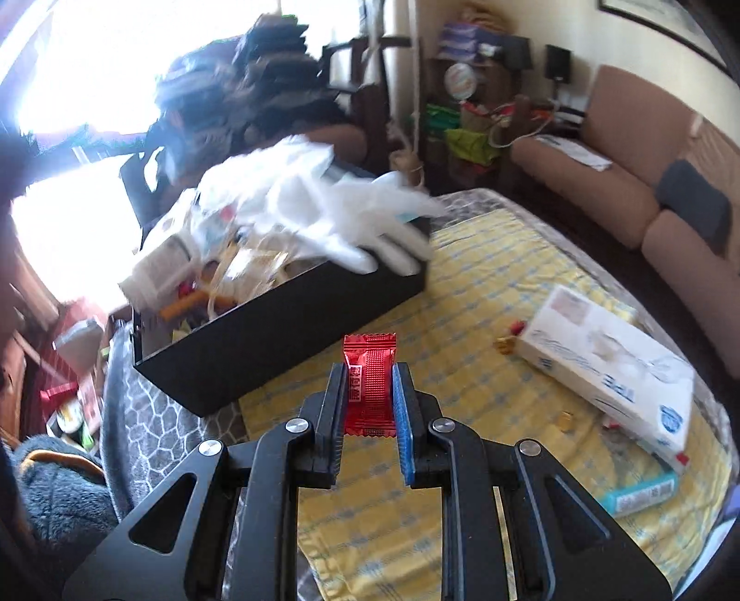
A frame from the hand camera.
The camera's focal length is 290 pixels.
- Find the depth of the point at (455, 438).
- 0.069 metres
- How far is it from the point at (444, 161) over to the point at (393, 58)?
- 0.696 metres
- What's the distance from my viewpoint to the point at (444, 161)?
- 1.391 metres
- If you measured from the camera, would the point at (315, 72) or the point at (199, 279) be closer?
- the point at (199, 279)
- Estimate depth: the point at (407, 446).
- 0.071 metres
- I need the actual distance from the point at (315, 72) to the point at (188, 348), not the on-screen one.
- 1.057 metres
